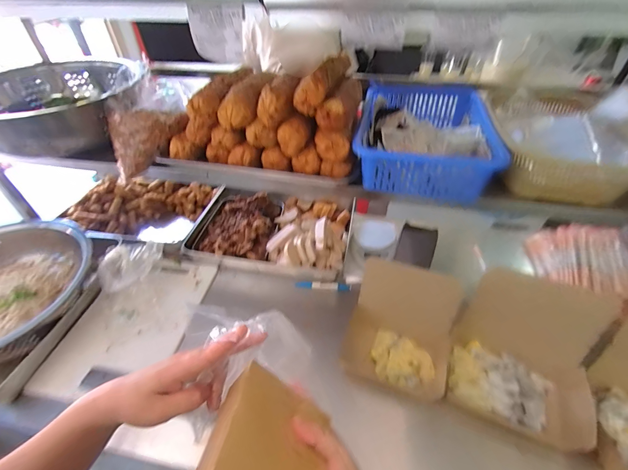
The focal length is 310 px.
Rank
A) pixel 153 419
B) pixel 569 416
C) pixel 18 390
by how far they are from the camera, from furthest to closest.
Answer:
pixel 18 390, pixel 569 416, pixel 153 419

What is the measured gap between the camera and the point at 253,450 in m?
0.296

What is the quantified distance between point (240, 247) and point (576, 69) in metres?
1.711

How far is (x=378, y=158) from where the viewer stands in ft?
1.591

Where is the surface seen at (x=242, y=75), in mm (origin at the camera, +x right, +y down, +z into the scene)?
(-134, -301, 587)

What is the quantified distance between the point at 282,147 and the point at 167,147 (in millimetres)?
235

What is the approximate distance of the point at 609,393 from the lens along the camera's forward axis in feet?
1.785

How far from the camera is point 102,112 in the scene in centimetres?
57.5

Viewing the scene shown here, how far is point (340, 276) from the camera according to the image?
0.766 meters

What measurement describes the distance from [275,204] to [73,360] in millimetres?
578

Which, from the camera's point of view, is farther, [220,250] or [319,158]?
[220,250]

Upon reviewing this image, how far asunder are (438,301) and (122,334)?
25.51 inches

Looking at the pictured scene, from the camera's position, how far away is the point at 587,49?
4.627 ft

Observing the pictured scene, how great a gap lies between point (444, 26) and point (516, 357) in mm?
590

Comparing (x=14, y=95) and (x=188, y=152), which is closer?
(x=188, y=152)

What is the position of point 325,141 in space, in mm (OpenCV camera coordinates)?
(19, -155, 513)

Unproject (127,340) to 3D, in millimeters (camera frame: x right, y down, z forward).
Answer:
(-393, 222, 657)

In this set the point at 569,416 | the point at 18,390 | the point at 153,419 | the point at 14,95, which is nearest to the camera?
the point at 153,419

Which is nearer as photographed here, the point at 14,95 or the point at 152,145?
the point at 152,145

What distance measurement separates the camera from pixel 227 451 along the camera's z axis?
0.956ft

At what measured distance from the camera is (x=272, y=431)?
30.7 centimetres

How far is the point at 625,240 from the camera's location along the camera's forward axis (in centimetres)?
77.0

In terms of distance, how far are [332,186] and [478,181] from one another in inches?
9.09
